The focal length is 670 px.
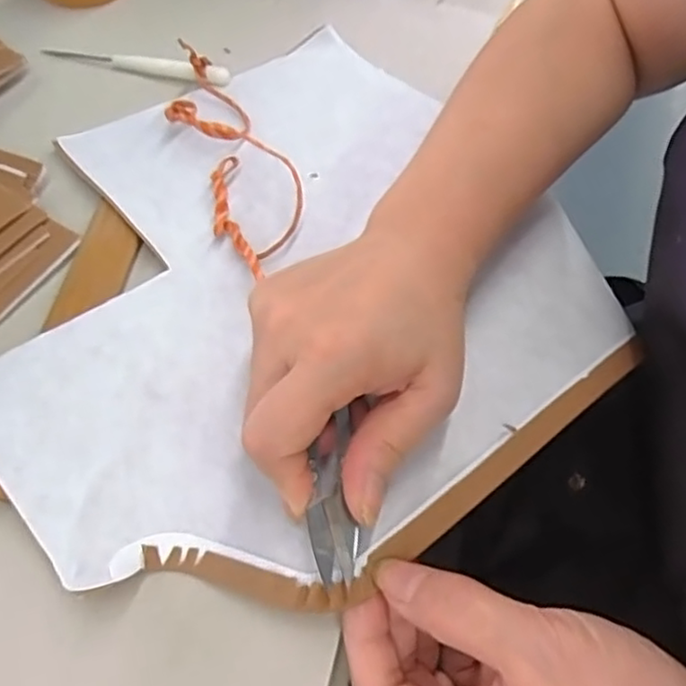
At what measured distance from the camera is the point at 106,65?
432 mm

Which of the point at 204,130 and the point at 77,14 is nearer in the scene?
the point at 204,130

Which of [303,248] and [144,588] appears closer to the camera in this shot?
[144,588]

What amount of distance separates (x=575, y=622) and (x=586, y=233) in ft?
1.317

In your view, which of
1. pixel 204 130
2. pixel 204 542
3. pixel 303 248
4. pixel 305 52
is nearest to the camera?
pixel 204 542

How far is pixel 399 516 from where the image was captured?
24.2cm

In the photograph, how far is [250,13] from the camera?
49.0 centimetres

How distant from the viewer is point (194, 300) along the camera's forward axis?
1.032 ft

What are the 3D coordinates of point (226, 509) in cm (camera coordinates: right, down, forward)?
(-4.4, 6.2, 25.3)

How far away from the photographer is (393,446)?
241 millimetres

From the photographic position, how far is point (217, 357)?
11.65 inches

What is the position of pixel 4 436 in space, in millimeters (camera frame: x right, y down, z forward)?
(-134, 37, 264)

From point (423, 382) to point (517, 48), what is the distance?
171 millimetres

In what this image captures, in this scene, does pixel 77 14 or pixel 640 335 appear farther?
pixel 77 14

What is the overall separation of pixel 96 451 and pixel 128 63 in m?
0.284

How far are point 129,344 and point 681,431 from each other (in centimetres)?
23.6

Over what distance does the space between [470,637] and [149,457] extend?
0.136 metres

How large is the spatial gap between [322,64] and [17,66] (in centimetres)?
19.6

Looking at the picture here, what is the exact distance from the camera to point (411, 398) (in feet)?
0.795

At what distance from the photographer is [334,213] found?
13.82 inches

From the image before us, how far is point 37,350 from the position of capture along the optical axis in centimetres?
28.7

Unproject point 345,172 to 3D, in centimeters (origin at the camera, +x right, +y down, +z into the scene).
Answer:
(0.1, -9.6, 37.2)

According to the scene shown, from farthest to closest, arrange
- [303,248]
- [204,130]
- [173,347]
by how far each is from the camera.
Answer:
1. [204,130]
2. [303,248]
3. [173,347]
